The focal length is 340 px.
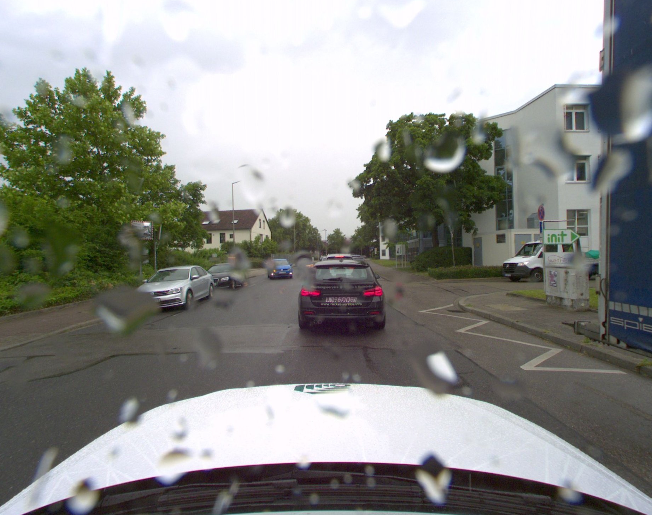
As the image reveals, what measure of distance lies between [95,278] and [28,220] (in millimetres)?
3200

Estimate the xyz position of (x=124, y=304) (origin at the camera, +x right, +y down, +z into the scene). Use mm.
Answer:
(-7466, 1694, 12513)

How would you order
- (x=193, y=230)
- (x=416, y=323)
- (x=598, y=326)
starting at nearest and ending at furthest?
(x=598, y=326) < (x=416, y=323) < (x=193, y=230)

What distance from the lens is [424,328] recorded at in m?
7.14

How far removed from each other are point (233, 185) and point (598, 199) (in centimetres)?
3194

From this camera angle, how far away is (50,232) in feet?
43.8

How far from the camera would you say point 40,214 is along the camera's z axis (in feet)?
45.3

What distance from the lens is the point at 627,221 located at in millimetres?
2121

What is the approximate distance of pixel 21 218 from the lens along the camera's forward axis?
13147 millimetres

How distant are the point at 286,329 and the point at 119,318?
6892 mm

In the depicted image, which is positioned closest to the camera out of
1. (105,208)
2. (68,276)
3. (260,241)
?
(68,276)

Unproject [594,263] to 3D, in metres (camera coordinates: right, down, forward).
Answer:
(1.80, 0.04, 2.35)

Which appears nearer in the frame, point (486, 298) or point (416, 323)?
point (416, 323)

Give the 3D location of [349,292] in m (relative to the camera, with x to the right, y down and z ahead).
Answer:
(0.42, 0.64, 6.37)

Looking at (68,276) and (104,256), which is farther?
(104,256)

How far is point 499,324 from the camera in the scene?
316 inches

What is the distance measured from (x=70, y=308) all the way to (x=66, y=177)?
1042cm

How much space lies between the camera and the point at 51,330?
8238 millimetres

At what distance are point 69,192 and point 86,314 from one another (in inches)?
425

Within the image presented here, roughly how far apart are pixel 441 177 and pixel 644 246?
23.1 metres

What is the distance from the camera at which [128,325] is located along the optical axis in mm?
8729

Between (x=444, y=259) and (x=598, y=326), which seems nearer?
(x=598, y=326)

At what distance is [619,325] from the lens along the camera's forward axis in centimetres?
217
